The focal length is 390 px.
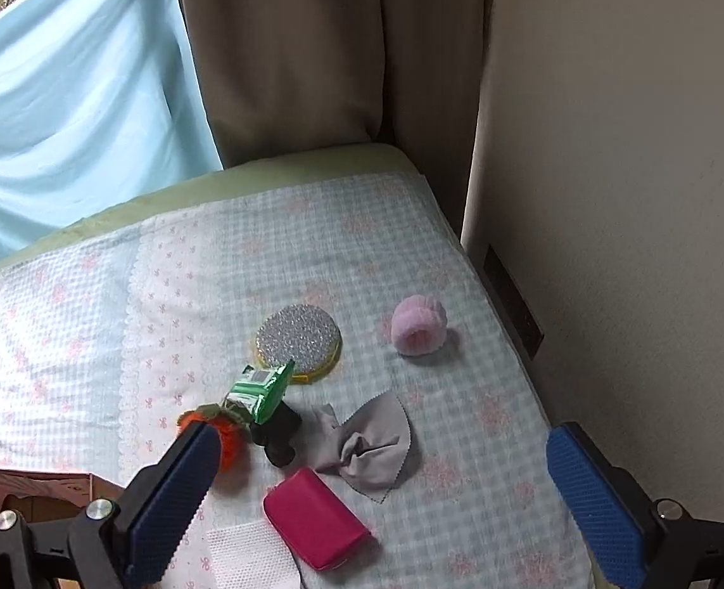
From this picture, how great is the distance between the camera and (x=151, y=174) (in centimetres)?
92.8

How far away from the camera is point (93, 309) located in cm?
56.4

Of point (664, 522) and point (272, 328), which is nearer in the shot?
point (664, 522)

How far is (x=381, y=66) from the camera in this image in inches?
27.16

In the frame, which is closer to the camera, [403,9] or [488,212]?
[403,9]

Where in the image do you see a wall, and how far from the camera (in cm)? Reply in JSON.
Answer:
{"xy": [664, 198], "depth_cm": 34.9}

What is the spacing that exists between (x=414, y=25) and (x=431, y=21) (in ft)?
0.11

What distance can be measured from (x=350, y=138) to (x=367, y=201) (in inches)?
8.80

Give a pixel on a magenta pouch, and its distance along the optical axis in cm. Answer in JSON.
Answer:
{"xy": [315, 517], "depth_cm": 32.9}

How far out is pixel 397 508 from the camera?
0.36 metres

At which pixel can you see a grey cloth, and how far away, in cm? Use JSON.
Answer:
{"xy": [374, 442], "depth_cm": 39.9}

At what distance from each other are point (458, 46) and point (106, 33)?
79.5 centimetres

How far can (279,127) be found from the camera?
29.39 inches

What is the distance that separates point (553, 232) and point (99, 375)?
796 mm

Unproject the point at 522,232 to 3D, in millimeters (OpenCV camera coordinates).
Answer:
(332, -132, 751)

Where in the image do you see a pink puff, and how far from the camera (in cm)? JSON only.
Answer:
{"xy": [418, 324], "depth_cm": 43.6}

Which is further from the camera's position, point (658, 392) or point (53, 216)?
point (53, 216)

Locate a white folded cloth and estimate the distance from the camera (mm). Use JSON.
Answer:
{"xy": [256, 574], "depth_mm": 325}

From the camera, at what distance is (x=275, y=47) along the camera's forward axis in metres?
0.60

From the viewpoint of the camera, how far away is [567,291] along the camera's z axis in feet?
2.04

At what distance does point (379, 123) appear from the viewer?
2.552 feet

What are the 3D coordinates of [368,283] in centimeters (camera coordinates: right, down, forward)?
(0.9, -1.6, 53.9)
